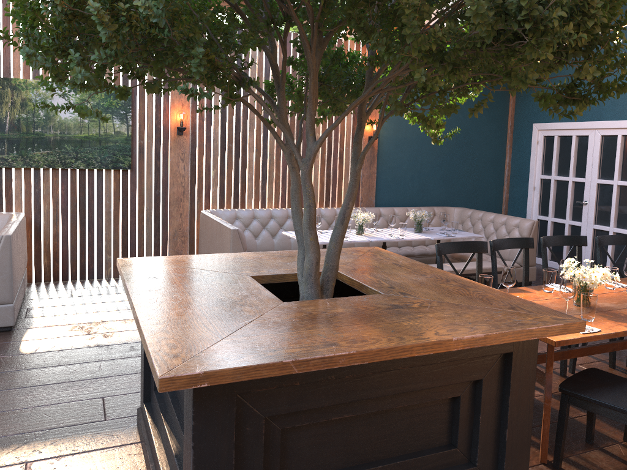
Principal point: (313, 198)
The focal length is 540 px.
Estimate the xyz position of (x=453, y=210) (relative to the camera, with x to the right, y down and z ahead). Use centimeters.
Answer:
(217, 19, 839)

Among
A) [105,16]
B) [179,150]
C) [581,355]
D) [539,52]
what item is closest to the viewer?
[539,52]

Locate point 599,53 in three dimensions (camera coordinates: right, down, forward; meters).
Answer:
(1.01, -0.51, 1.91)

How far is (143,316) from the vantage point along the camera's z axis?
7.09 ft

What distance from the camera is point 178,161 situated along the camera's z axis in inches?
270

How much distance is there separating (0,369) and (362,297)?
2.99m

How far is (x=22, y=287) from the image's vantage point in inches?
216

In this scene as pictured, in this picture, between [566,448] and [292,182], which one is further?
[566,448]

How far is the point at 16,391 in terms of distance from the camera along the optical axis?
3620 mm

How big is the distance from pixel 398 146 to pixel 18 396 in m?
6.02

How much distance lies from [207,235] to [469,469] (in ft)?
14.7

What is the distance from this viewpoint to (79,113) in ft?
9.53

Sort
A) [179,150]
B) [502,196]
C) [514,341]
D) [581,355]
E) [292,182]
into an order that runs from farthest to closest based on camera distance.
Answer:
[502,196] → [179,150] → [581,355] → [292,182] → [514,341]

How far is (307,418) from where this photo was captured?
6.73ft

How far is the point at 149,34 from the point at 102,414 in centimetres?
238

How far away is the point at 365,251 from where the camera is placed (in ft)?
12.2

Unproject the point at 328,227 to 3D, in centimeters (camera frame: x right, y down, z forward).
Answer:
(21, 41, 753)

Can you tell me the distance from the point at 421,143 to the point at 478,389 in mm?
6300

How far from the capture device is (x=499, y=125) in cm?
893

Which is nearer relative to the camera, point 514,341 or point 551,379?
point 514,341

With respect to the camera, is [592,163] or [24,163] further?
[592,163]

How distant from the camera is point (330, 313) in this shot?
2.28 m

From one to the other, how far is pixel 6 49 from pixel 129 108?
1414 mm
